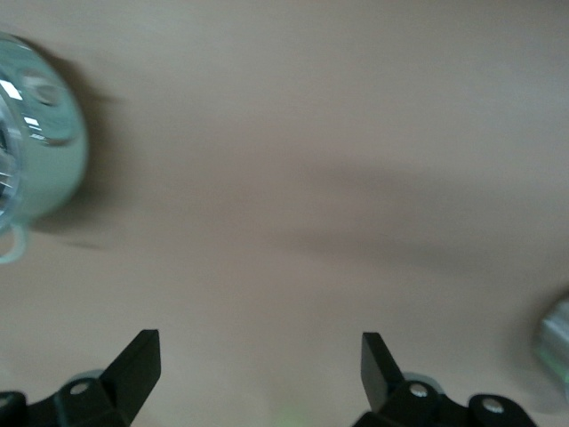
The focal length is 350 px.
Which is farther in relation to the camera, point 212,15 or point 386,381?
point 212,15

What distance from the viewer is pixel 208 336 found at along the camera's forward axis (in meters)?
0.579

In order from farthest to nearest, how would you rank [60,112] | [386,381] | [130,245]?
[130,245], [60,112], [386,381]

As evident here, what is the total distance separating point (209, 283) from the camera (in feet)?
1.790

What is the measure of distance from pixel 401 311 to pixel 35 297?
601 millimetres

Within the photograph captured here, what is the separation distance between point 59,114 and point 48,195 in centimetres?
10.0

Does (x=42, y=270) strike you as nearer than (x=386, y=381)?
No

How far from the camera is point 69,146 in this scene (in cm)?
42.5

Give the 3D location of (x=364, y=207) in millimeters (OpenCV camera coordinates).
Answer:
(113, -10, 499)

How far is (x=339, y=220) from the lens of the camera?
1.659 ft

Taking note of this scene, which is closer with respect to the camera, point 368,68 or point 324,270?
point 368,68

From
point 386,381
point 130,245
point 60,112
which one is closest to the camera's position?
point 386,381

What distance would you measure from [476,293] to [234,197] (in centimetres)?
40.7

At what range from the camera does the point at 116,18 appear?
0.429 metres

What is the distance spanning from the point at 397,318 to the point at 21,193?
0.549m

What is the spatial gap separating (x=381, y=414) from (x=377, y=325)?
0.505 m

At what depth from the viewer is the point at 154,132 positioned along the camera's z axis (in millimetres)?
472

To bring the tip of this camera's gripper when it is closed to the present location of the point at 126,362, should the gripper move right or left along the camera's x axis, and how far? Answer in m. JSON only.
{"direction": "left", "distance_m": 0.045}

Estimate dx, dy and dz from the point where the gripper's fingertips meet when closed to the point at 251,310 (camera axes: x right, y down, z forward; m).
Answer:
(-0.047, 0.097, 0.397)

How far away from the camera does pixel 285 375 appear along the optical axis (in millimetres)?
602

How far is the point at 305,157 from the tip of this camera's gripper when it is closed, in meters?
0.345

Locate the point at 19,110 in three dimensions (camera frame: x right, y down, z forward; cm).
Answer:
(-29.1, -11.3, 37.1)

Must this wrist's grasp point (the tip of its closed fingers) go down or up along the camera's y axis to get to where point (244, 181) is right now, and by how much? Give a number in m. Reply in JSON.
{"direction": "up", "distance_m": 0.108}

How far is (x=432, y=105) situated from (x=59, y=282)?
62.4 centimetres

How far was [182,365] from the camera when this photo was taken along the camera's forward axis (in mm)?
600

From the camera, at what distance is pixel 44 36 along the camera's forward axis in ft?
1.437

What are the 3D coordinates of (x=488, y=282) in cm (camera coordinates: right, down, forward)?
(31.5, 10.6, 53.3)
